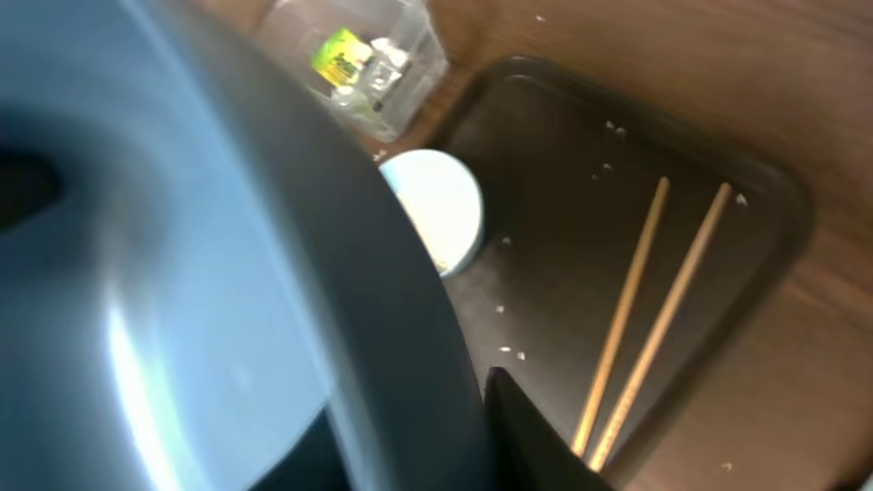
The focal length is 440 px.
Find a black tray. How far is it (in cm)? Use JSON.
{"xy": [568, 176], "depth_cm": 38.1}
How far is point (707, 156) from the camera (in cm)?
34.3
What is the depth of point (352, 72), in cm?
46.8
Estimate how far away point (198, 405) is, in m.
0.152
